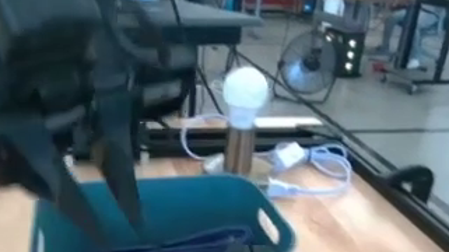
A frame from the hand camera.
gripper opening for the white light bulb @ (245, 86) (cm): 5
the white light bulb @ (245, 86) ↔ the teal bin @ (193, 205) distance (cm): 19
